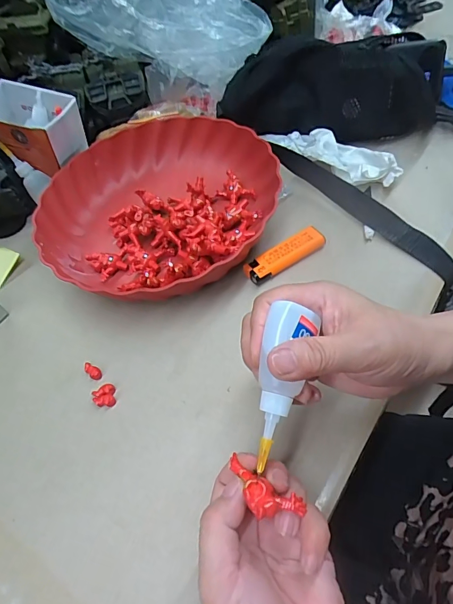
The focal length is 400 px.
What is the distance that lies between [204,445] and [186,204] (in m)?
0.255

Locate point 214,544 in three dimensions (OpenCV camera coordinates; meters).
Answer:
(-0.006, 0.123, 0.202)

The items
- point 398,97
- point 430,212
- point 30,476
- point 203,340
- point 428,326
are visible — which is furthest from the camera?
point 398,97

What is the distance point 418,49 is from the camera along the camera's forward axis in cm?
46.5

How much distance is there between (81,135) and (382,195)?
13.91 inches

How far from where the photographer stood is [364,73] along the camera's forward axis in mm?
429

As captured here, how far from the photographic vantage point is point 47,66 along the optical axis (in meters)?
0.509

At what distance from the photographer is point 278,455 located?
0.282 meters

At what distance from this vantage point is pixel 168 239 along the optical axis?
0.392 metres

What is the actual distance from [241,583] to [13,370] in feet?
0.876

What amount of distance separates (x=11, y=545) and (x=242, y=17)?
1.806ft

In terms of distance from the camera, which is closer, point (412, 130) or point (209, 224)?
point (209, 224)

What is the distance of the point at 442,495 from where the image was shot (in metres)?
0.280

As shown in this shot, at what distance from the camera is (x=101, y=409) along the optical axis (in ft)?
1.040

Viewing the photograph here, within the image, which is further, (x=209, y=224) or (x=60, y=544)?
(x=209, y=224)

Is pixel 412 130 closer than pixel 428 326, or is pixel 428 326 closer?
pixel 428 326

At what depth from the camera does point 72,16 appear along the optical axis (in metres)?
0.420

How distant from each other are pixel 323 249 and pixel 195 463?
22.5 cm

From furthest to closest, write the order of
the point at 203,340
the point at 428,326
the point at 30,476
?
1. the point at 203,340
2. the point at 30,476
3. the point at 428,326

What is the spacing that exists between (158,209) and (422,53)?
1.184 ft

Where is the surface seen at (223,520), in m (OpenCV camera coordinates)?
(-0.002, 0.114, 0.208)

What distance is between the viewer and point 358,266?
1.236 feet

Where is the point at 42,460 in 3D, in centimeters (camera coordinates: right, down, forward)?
(-13.8, 11.9, 29.8)
